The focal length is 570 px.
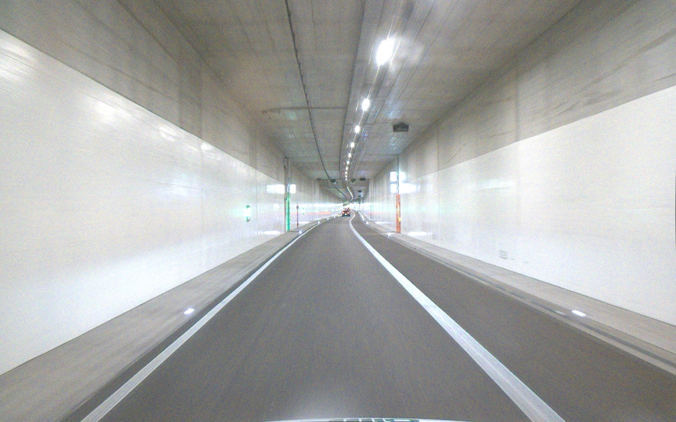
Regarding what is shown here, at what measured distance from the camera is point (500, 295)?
1091cm

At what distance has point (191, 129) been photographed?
482 inches

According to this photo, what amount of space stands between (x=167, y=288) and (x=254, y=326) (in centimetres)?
340

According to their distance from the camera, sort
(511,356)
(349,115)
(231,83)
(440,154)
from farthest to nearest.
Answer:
(440,154), (349,115), (231,83), (511,356)

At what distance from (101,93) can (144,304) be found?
3321mm

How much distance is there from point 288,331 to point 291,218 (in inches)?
1374

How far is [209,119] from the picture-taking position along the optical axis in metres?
14.2

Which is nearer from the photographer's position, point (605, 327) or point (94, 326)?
point (94, 326)

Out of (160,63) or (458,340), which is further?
(160,63)

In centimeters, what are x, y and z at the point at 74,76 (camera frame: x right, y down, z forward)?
(-316, -147, 666)

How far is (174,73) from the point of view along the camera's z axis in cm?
1102

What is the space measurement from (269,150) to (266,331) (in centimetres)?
2117

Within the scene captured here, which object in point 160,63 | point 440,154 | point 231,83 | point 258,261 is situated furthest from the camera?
point 440,154

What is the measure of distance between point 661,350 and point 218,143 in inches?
460

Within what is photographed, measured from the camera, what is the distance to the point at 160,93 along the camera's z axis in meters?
10.1

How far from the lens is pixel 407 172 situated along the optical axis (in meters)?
33.2

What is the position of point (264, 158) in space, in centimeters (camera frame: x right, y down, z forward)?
(-365, -217, 2624)

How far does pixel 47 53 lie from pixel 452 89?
1273 centimetres

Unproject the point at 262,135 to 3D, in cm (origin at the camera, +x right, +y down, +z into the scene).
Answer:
(-362, -304, 2525)

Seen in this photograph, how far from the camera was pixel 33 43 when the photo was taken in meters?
5.73

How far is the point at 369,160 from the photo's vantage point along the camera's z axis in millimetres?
40453

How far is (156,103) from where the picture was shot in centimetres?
974

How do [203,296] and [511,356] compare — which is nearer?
[511,356]
